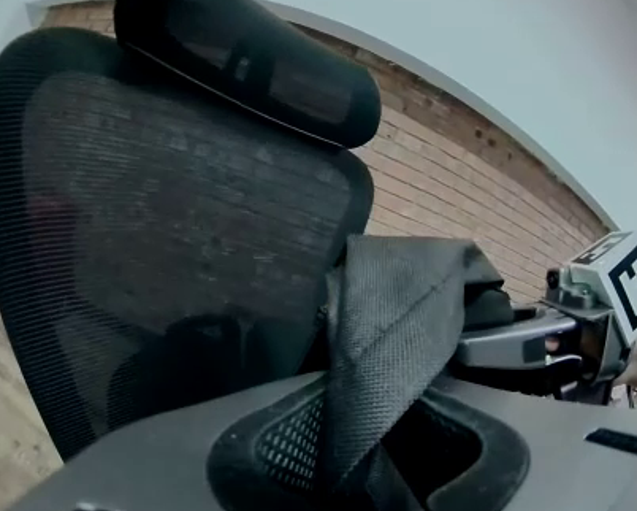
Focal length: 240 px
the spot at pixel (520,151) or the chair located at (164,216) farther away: spot at pixel (520,151)
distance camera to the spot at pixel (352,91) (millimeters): 303
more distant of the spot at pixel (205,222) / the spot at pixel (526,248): spot at pixel (526,248)
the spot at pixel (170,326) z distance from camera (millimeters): 244
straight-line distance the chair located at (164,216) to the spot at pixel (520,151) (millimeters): 1217
